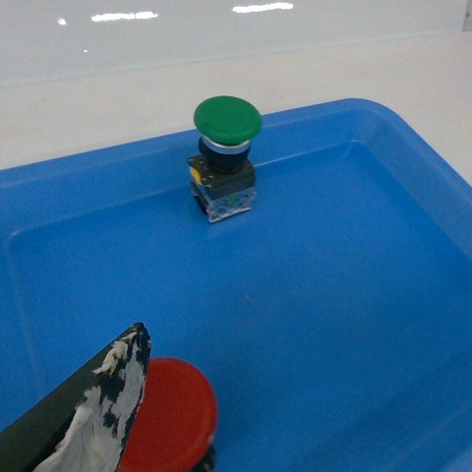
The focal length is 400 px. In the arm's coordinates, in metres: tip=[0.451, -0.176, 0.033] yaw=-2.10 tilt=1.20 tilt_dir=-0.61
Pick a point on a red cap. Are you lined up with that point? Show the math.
Red cap: pixel (173, 428)
Spot straight below the gripper: (254, 441)
Gap right in the image ~ -0.035 m
Gap up in the image ~ -0.012 m (as if seen from straight overhead; perspective puts the point's pixel above the landing spot)
Image right, in the arm's axes = (cos(yaw), sin(yaw)) = (cos(-2.10), sin(-2.10)) = (-0.505, -0.863)
Image up, in the arm's axes = (-sin(yaw), cos(yaw)) = (0.863, -0.505)
Move = gap right * image right + gap up * image up = -0.035 * (-0.505, -0.863) + (-0.012) * (0.863, -0.505) = (0.007, 0.036) m
New position = tip + move = (0.451, -0.176) + (0.007, 0.036) = (0.458, -0.140) m
Distance to move = sqrt(0.007**2 + 0.036**2) = 0.037 m
Lined up (within 0.02 m)? 0.037 >= 0.02, so no
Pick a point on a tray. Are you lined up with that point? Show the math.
Tray: pixel (326, 305)
Spot straight below the gripper: (254, 441)
Gap right in the image ~ 0.044 m
Gap up in the image ~ 0.080 m
Image right, in the arm's axes = (cos(yaw), sin(yaw)) = (cos(-2.10), sin(-2.10)) = (-0.505, -0.863)
Image up, in the arm's axes = (-sin(yaw), cos(yaw)) = (0.863, -0.505)
Move = gap right * image right + gap up * image up = 0.044 * (-0.505, -0.863) + 0.080 * (0.863, -0.505) = (0.047, -0.078) m
New position = tip + move = (0.451, -0.176) + (0.047, -0.078) = (0.498, -0.254) m
Distance to move = sqrt(0.047**2 + (-0.078)**2) = 0.091 m
Lined up (within 0.02 m)? 0.091 >= 0.02, so no
